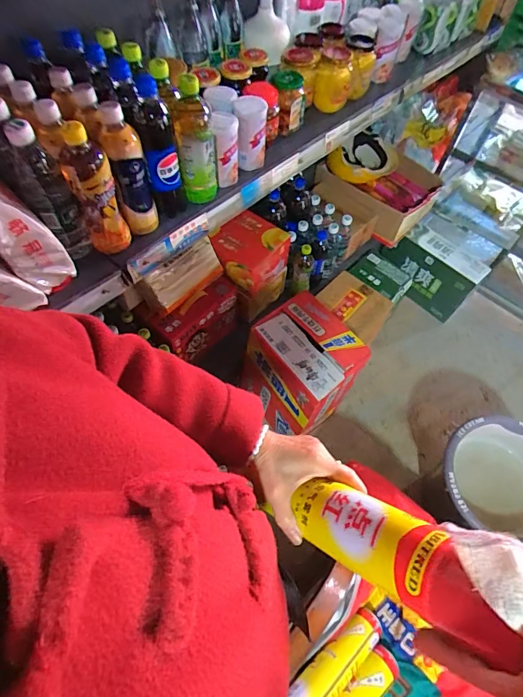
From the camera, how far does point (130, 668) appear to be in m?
0.17

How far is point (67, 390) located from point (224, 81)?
0.75m

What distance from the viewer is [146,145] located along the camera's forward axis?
62.6 centimetres

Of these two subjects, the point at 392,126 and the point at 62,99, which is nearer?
the point at 62,99

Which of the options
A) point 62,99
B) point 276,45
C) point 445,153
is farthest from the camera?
point 445,153

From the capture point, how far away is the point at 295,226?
126.9cm

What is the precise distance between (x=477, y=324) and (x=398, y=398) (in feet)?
1.85

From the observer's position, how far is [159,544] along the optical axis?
20.4 centimetres

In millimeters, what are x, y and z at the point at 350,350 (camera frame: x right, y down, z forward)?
(242, 5, 1091)

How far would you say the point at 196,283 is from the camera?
1139 mm

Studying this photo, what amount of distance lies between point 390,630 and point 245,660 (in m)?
0.75

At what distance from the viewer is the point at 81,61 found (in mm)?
647

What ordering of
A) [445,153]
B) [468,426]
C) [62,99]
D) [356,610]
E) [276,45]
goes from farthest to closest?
[445,153]
[468,426]
[276,45]
[356,610]
[62,99]

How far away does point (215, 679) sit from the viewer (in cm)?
19.6

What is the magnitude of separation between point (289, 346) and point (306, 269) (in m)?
0.32

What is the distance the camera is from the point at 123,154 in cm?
62.3

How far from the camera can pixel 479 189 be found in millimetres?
1725

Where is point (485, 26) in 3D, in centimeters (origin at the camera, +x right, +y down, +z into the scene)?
(71.4, -102.6, 127.5)

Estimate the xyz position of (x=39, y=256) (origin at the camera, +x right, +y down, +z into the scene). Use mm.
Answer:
(-333, -139, 601)

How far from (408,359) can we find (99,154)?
1.33m

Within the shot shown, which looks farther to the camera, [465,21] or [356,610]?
[465,21]

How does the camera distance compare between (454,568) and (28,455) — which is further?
(454,568)

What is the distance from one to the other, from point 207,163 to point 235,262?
45.3 cm
